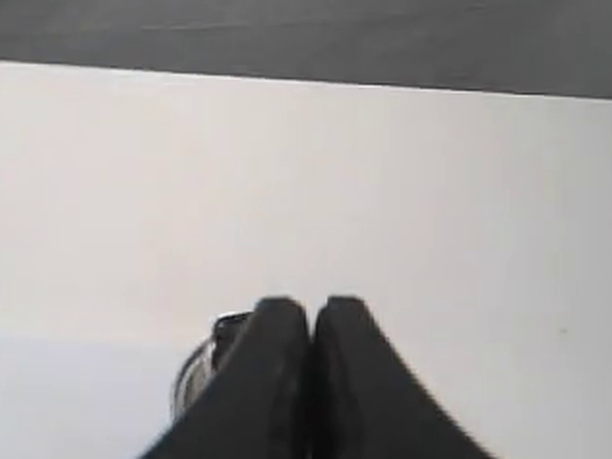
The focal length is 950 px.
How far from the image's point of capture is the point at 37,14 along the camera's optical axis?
0.996 metres

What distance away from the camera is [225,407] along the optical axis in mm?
96

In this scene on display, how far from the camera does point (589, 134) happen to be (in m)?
0.611

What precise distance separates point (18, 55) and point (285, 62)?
0.981ft

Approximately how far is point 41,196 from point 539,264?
0.306 metres

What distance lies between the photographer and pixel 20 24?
3.311 ft

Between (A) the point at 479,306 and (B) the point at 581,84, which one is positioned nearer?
(A) the point at 479,306

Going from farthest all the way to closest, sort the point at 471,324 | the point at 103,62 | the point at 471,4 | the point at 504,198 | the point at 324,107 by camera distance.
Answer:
the point at 103,62
the point at 471,4
the point at 324,107
the point at 504,198
the point at 471,324

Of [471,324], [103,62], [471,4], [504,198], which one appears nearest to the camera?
[471,324]

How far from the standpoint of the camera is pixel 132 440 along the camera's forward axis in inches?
18.47

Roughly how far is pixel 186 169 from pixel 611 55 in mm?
531

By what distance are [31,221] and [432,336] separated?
25.5 cm

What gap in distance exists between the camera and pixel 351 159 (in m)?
0.610

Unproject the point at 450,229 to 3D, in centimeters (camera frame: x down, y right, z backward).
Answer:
(0.0, 8.4, -56.0)

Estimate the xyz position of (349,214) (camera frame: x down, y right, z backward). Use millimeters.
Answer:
(-9, 26, -575)

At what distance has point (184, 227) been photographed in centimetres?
57.5

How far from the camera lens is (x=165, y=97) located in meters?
0.668

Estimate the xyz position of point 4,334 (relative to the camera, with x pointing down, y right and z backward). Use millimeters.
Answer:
(56, -163, -522)

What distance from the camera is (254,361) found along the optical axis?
108 millimetres

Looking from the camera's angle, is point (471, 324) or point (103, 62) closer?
point (471, 324)

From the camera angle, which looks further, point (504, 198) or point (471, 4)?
point (471, 4)

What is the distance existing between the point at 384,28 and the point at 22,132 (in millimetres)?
439

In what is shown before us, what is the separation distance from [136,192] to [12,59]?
1.741 ft
